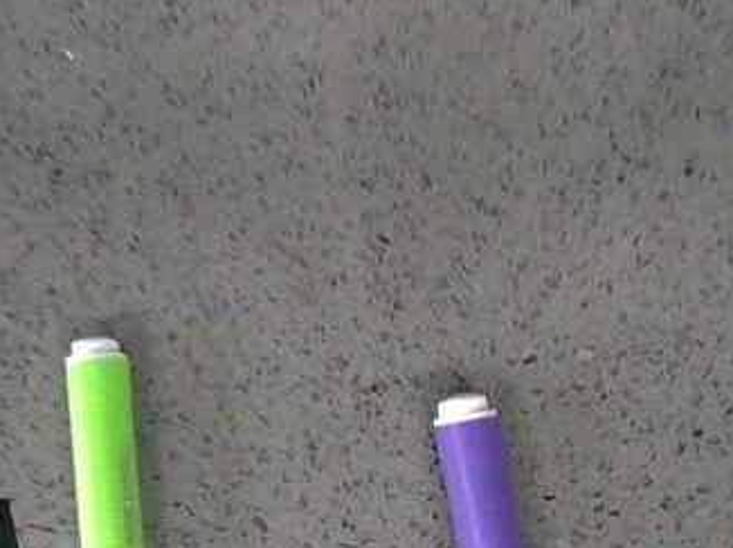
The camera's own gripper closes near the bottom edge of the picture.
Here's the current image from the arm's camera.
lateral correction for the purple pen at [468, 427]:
Right.
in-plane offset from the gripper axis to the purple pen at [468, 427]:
Right: 34 millimetres, down: 51 millimetres.
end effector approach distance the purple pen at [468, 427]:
96 millimetres.
